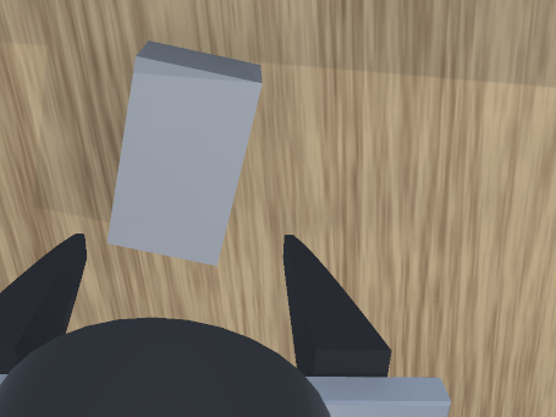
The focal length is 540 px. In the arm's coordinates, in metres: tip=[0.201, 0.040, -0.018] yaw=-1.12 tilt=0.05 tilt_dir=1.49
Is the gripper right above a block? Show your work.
Block: at (182, 151)
Going straight down, the gripper lands at: (205, 134)
Gap right in the image ≈ -0.009 m
Gap up in the image ≈ -0.008 m
Image right, in the arm's axes = (cos(yaw), sin(yaw)) = (cos(-1.12), sin(-1.12)) = (0.436, -0.900)
Image up, in the arm's axes = (-sin(yaw), cos(yaw)) = (0.900, 0.436)
Move = gap right · image right + gap up · image up = -0.009 · (0.436, -0.900) + (-0.008) · (0.900, 0.436) = (-0.011, 0.005) m
Target = tip + move = (0.201, 0.040) + (-0.011, 0.005) = (0.190, 0.045) m
Length of the move = √((-0.011)² + 0.005²) = 0.012 m
Lined up (within 0.02 m)? 0.012 < 0.02, so yes
